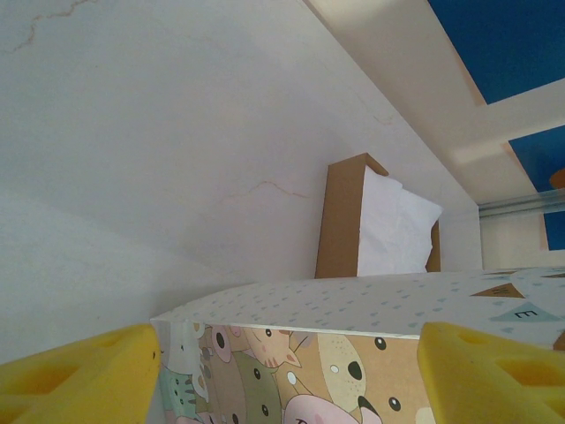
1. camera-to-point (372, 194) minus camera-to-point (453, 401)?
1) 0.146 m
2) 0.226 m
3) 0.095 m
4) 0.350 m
4
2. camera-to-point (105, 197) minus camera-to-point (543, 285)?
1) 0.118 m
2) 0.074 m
1
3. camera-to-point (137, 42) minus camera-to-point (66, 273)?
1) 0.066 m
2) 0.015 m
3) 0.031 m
1
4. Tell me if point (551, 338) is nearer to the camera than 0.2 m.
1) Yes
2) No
1
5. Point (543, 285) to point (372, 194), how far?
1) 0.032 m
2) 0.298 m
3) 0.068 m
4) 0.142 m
2
